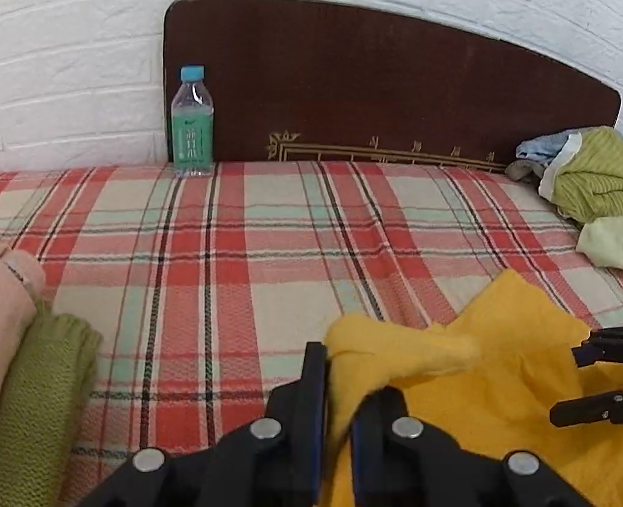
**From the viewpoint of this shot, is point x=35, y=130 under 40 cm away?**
No.

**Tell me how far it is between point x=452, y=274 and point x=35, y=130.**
Approx. 65.6 cm.

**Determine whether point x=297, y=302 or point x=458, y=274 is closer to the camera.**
Point x=297, y=302.

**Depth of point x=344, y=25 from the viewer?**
Approx. 45.7 cm.

